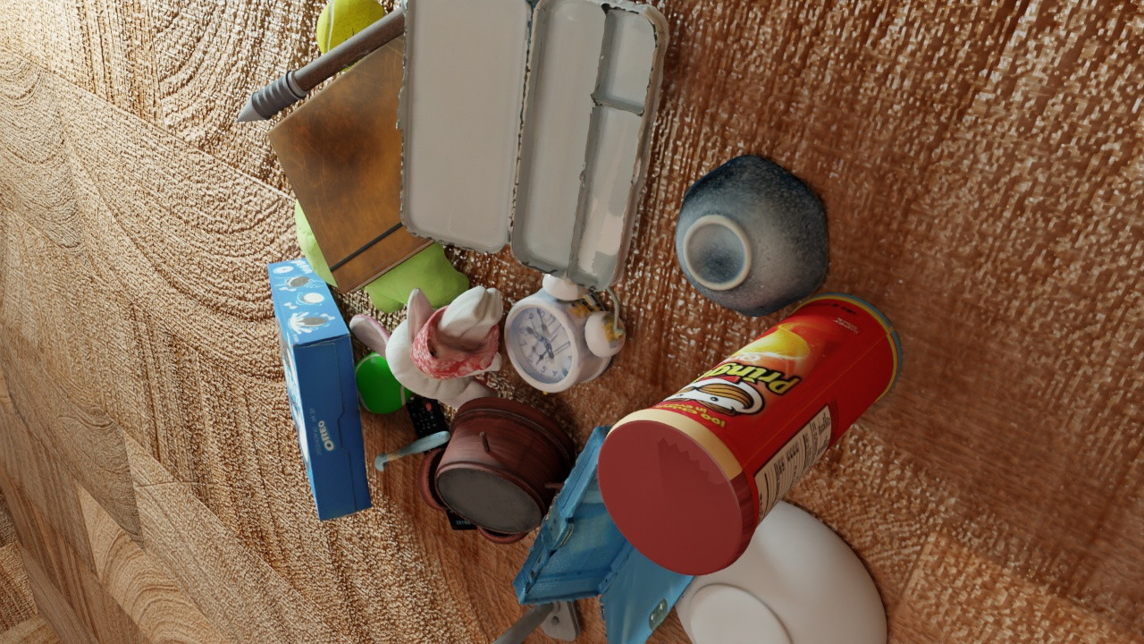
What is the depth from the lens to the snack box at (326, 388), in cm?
86.2
